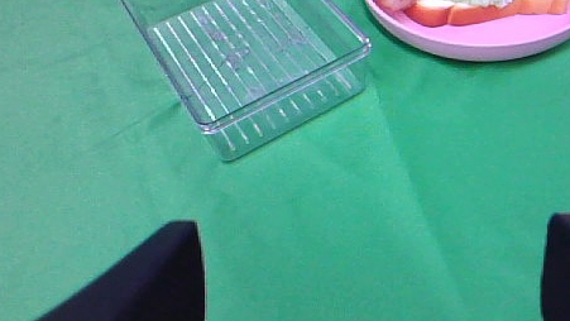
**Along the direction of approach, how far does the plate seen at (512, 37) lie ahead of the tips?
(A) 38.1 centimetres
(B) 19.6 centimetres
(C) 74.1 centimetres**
A

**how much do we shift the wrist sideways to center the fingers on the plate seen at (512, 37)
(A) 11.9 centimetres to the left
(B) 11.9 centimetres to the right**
B

